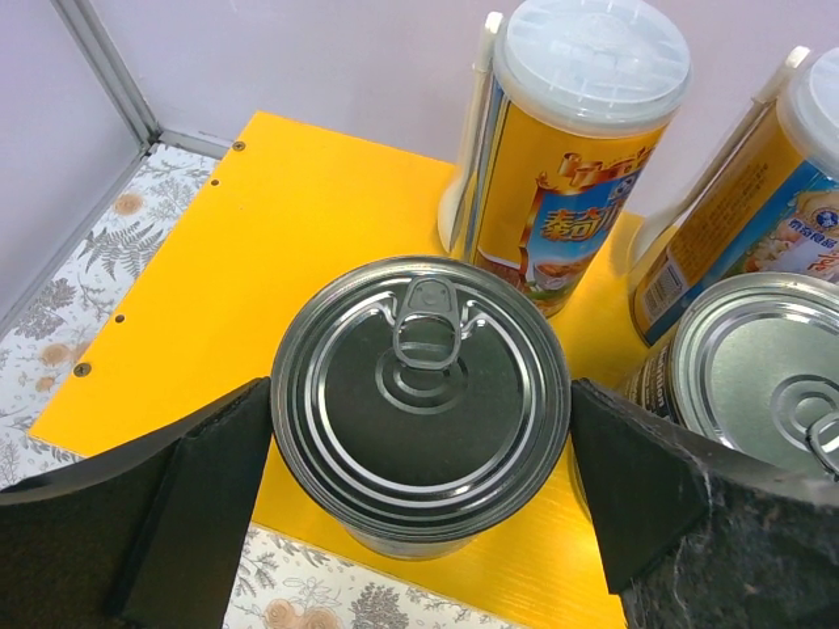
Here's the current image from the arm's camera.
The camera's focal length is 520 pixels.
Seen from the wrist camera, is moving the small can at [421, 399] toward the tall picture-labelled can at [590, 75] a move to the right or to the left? right
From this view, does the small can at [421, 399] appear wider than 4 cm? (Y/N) Y.
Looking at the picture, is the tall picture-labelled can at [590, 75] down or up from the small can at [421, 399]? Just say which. up
